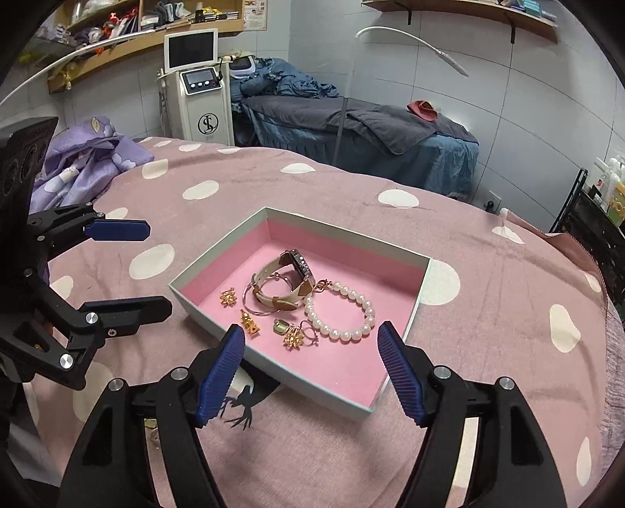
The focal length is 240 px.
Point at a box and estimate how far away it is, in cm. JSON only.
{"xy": [346, 378], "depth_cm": 17.8}
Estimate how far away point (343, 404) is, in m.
0.127
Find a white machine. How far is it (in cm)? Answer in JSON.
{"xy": [196, 85], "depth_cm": 97.3}
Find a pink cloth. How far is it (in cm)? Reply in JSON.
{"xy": [504, 286], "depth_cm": 22.1}
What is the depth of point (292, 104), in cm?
116.7
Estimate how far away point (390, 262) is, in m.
0.231
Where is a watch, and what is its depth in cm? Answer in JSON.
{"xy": [289, 302], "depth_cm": 21.5}
